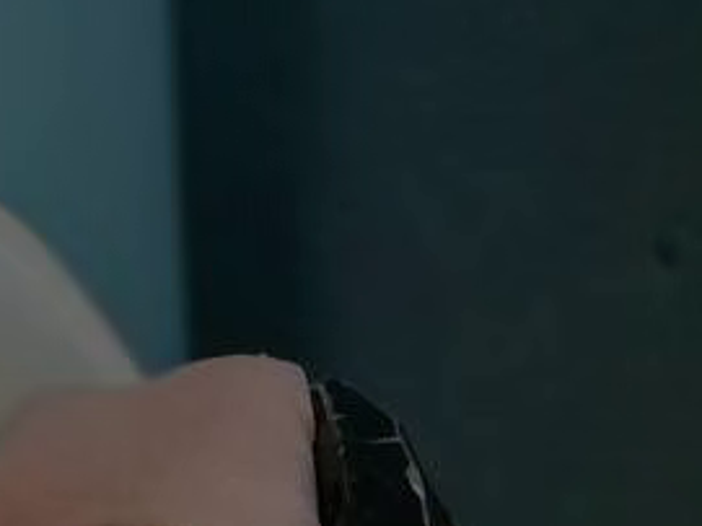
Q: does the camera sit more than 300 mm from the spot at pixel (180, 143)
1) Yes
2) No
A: 1
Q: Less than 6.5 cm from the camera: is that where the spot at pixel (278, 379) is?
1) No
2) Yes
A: 1
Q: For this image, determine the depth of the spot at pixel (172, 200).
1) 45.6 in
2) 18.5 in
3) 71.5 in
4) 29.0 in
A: 2
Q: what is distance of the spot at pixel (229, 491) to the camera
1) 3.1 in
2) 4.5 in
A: 1
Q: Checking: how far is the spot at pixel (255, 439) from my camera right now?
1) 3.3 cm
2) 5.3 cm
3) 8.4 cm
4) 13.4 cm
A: 3
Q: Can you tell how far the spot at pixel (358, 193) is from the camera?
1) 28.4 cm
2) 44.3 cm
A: 2
